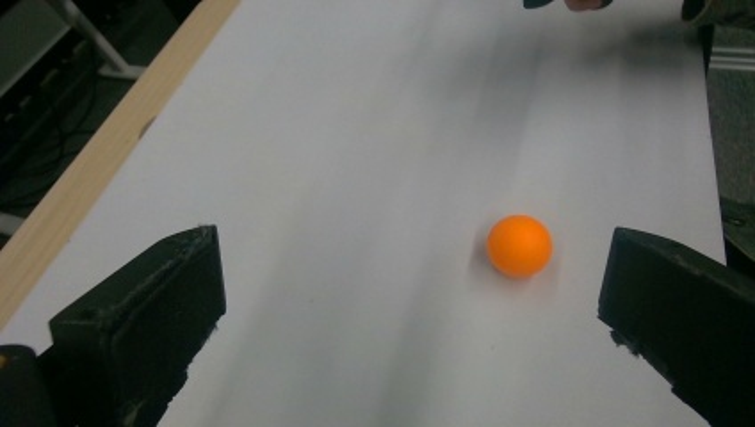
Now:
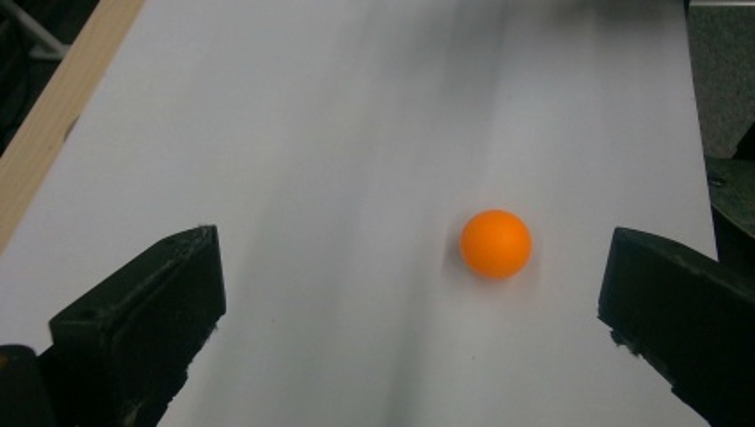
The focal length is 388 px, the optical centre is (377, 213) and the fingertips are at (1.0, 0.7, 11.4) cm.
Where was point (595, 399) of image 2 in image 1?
[603, 395]
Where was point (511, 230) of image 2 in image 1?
[534, 233]
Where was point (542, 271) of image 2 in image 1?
[561, 272]
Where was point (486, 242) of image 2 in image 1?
[510, 244]
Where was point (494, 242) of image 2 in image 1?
[517, 244]
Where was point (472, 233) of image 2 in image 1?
[498, 235]
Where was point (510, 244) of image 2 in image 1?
[532, 246]
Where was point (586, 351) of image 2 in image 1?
[596, 351]
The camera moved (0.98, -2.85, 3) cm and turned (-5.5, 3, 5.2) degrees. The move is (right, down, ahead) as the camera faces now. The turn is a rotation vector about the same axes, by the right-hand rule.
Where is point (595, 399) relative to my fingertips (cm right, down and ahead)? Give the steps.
In image 1: (603, 395)
Lens distortion: small
Corrected for the turn = (603, 395) rotated by (5.5, -3, -5.2) degrees = (582, 328)
Parallax in y = 328 - 399 = -71 px
Pixels from centre = 328 - 213 = 115 px
Depth = (focal length * move down - pixels from centre * move ahead) / parallax = (388 * (-2.85) - 115 * 3) / (-71) = (-1105.8 - 345) / (-71) = -1450.8 / (-71) = 20.4 cm
Right of the camera ~ 11.6 cm
Down from the camera ~ 9.9 cm
Offset = (right, down, depth) - fingertips = (11.6, 9.9, 20.4) - (1.0, 0.7, 11.4) = (10.6, 9.2, 9.0) cm
Between the fingers? no
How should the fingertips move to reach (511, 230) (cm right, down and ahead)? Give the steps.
In image 1: (534, 233)
Lens distortion: small
Corrected for the turn = (534, 233) rotated by (5.5, -3, -5.2) degrees = (511, 183)
Parallax in y = 183 - 230 = -47 px
Pixels from centre = 183 - 213 = -30 px
Depth = (focal length * move down - pixels from centre * move ahead) / parallax = (388 * (-2.85) - (-30) * 3) / (-47) = (-1105.8 - (-90)) / (-47) = -1015.8 / (-47) = 21.6 cm
Right of the camera = (x - centre x) * depth / focal length = (511 - 377) * 21.6 / 388 = 7.5 cm
Down from the camera = (y - centre y) * depth / focal length = (230 - 213) * 21.6 / 388 = 0.9 cm
Offset = (right, down, depth) - fingertips = (7.5, 0.9, 21.6) - (1.0, 0.7, 11.4) = (6.5, 0.2, 10.2) cm
Between the fingers? no
